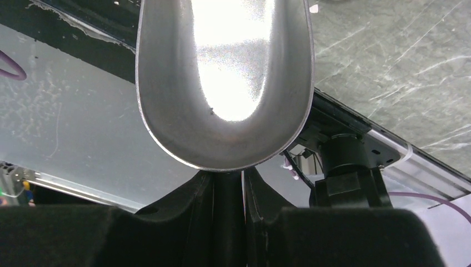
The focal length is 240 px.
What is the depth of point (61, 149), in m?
0.468
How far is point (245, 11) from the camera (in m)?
0.131
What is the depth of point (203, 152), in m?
0.125
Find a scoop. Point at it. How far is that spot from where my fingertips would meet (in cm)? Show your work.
Where the fingertips would meet: pixel (230, 162), depth ≈ 14.9 cm
Scoop: pixel (224, 51), depth ≈ 13.8 cm
Ahead = object depth - fingertip depth = 13.8 - 14.9 = -1.1 cm
Right of the fingertips ≈ -0.3 cm
Down from the fingertips ≈ -6.5 cm
Distance = sqrt(ahead^2 + right^2 + down^2) = sqrt((-1.1)^2 + (-0.3)^2 + (-6.5)^2) = 6.6 cm
